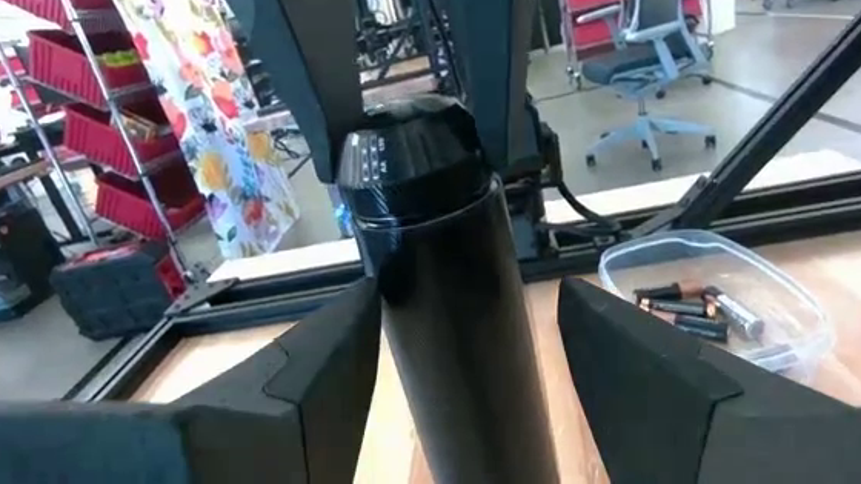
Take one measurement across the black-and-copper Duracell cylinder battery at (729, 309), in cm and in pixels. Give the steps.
Actual span ≈ 4.4 cm
Edges: (706, 289), (759, 334)
Span in pixels = √((759 - 706)² + (334 - 289)²) = 70 px
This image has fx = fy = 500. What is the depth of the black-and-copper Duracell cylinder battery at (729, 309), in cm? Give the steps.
Distance from the camera = focal length × actual span / span in pixels = 500 × 4.4 / 70 = 31.4 cm
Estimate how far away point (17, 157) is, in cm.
271.7
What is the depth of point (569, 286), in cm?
10.0
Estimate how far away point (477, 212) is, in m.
0.116
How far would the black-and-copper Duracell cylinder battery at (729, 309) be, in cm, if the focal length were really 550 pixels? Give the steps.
Distance from the camera = focal length × actual span / span in pixels = 550 × 4.4 / 70 = 34.6 cm
